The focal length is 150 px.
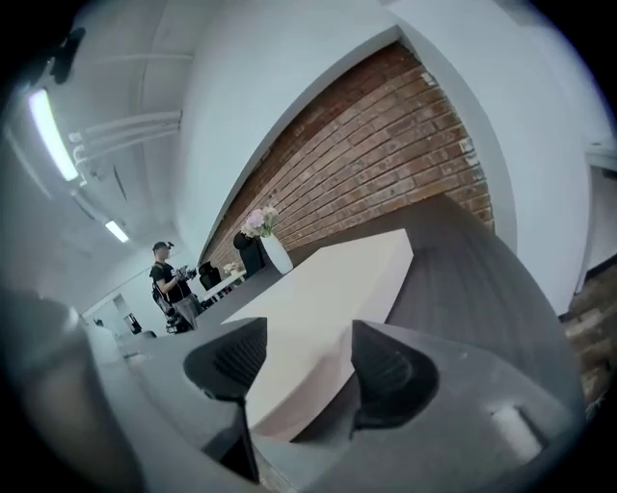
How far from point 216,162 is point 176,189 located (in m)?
1.86

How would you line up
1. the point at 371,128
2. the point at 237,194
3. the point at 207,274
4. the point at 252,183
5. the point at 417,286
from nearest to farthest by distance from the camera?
the point at 417,286, the point at 371,128, the point at 252,183, the point at 237,194, the point at 207,274

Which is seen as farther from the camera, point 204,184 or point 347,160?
point 204,184

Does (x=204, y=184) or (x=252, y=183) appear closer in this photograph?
(x=252, y=183)

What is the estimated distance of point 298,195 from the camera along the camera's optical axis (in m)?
0.91

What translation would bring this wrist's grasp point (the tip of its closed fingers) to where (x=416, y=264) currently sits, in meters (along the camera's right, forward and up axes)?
(0.219, 0.139, 0.017)

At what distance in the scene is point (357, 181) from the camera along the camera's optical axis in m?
0.68

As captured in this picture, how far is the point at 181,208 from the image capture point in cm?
218.9

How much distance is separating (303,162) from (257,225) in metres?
0.49

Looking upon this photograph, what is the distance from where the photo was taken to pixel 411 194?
56.2 centimetres

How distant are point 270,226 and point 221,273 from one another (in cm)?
263.5

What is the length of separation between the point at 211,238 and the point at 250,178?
1.47 m

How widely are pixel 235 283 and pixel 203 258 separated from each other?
2319 mm

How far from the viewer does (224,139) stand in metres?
0.85

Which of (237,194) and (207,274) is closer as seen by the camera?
(237,194)

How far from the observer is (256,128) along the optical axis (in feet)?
2.22

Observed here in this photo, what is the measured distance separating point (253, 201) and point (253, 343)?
1.27 m

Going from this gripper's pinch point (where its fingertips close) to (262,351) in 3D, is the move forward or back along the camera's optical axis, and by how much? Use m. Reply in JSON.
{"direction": "back", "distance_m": 0.023}

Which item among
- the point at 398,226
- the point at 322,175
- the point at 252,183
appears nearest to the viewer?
the point at 398,226

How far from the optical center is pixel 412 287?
0.21 meters

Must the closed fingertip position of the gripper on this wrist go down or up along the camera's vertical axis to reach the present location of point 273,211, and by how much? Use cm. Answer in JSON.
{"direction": "up", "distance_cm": 20.0}

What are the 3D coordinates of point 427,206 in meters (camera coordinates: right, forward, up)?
(0.448, 0.451, 0.150)

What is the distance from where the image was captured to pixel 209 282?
2.20 metres

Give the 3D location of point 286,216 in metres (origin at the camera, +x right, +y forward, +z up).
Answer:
(-0.160, 1.045, 0.219)

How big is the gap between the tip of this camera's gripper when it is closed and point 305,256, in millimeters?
645

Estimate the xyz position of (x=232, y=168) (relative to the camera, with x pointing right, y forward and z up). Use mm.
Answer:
(-563, 935, 581)

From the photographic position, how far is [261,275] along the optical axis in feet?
2.88
